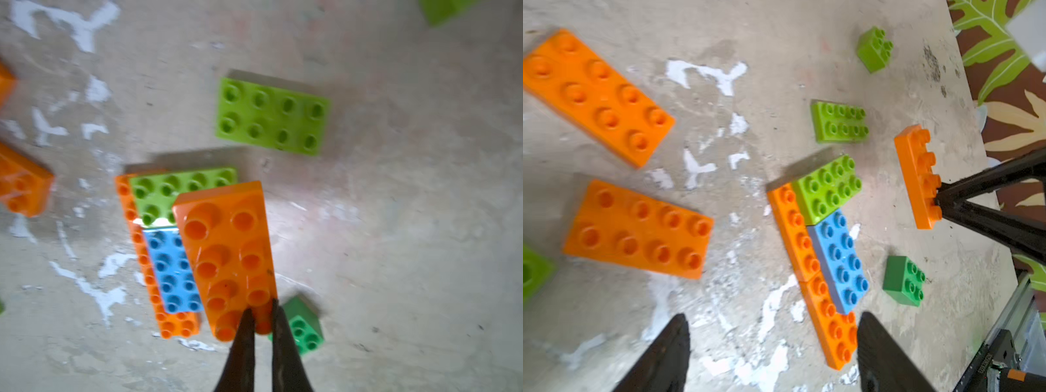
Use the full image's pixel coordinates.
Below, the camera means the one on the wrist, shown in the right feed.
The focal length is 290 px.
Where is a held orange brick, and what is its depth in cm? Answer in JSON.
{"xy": [919, 175], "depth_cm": 19.7}
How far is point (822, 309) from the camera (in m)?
0.20
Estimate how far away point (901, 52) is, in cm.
39.1
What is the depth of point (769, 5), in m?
0.24
